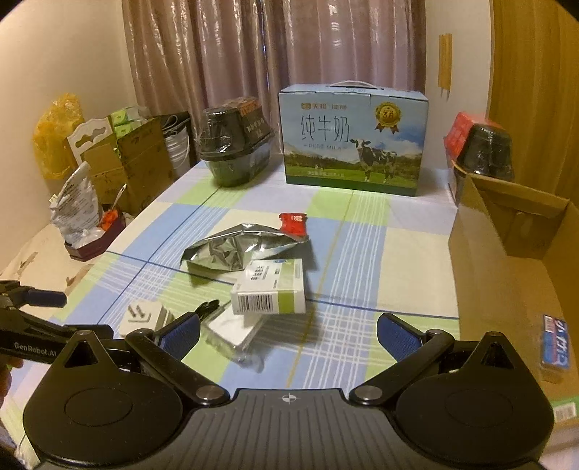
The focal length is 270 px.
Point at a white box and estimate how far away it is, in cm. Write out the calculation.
Location: (270, 286)
Edge pixels: (232, 288), (303, 286)
Apparent size = √((303 - 232)² + (288 - 286)²) = 71 px
Actual size ≈ 6.7 cm
Depth = focal length · actual size / apparent size = 270 · 6.7 / 71 = 25.5 cm
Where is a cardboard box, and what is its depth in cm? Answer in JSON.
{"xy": [353, 137], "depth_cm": 44.8}
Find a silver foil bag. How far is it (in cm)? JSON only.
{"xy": [228, 250], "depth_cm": 35.9}
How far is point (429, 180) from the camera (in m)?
0.536
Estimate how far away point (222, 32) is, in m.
1.077
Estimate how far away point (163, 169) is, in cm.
123.8
